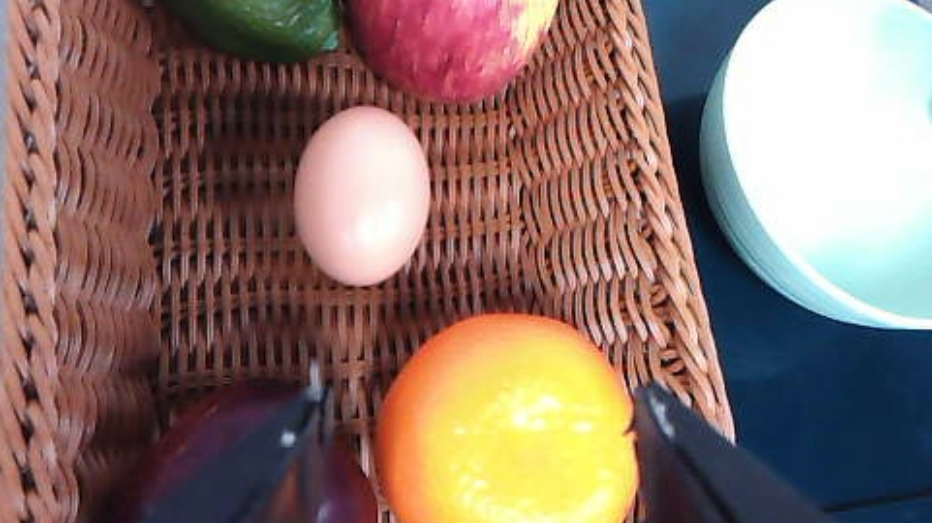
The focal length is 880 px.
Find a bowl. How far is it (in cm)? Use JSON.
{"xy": [870, 177], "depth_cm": 38.7}
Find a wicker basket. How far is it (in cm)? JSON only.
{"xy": [80, 221], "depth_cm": 24.2}
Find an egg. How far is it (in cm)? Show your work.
Location: (363, 192)
Edges: (361, 107), (361, 285)
Apparent span = 285 - 107 = 178 px
Actual span ≈ 5.8 cm
Depth = focal length * actual span / apparent span = 880 * 5.8 / 178 = 28.7 cm
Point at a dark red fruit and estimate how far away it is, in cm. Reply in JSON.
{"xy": [347, 516], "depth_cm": 22.6}
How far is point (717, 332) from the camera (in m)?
0.35
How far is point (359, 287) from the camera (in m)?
0.30
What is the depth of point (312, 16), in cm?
29.0
